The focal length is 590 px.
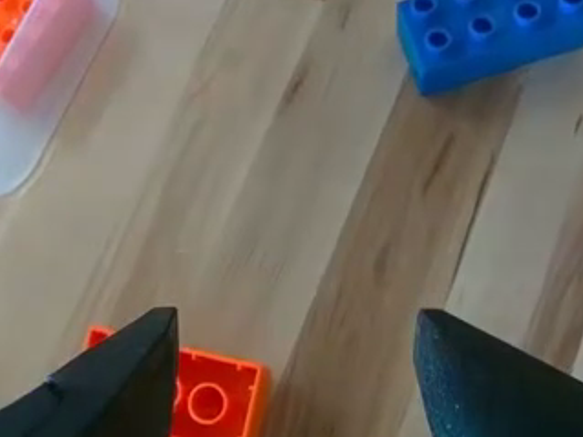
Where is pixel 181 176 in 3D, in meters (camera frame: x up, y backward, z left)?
(0.017, -0.242, 0.045)

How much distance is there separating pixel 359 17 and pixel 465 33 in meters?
0.05

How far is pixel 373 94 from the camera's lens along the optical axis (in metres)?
0.24

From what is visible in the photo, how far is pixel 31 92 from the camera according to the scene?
23.8cm

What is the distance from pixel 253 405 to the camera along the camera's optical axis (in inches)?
7.42

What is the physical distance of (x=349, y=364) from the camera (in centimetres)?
20.8

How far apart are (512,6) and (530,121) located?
42 millimetres

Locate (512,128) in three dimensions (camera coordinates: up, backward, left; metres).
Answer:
(0.033, -0.228, -0.082)

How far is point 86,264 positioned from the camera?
236 mm

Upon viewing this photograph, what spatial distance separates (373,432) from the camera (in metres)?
0.20

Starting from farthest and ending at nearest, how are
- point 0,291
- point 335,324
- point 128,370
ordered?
point 0,291 → point 335,324 → point 128,370

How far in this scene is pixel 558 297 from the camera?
0.21m

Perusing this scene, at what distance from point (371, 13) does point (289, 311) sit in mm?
130

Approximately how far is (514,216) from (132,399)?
0.18 metres

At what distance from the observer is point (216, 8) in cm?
26.7

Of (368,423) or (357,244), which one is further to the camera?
(357,244)

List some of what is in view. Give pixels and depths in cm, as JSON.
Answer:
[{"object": "orange studded brick", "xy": [209, 405], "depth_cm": 19.2}]

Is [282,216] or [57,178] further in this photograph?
[57,178]
